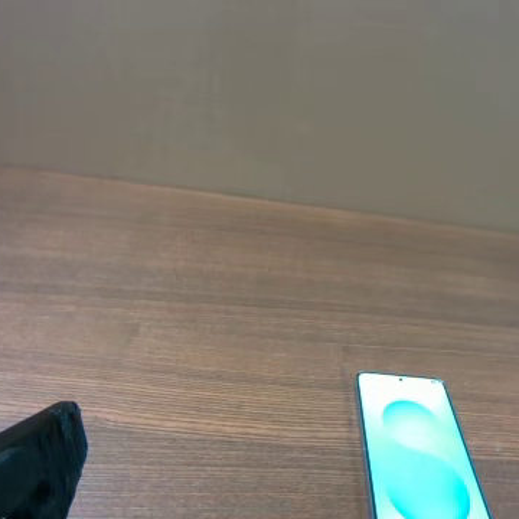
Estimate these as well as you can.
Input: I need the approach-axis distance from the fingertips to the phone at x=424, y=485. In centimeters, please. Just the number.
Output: 12.0
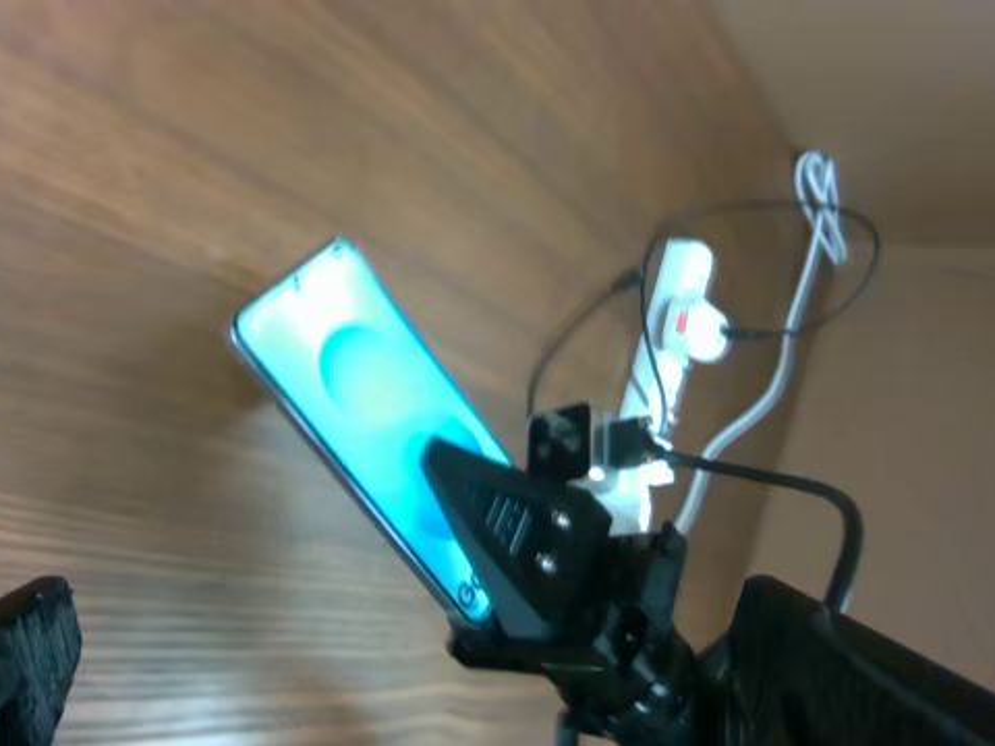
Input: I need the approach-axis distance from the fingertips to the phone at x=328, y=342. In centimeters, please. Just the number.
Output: 15.1
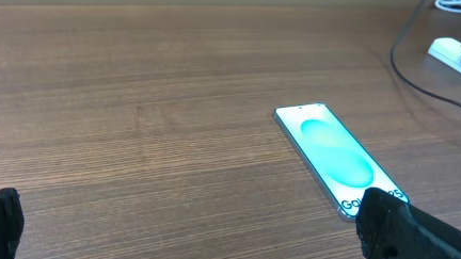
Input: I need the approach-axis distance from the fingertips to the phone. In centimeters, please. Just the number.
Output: 18.8
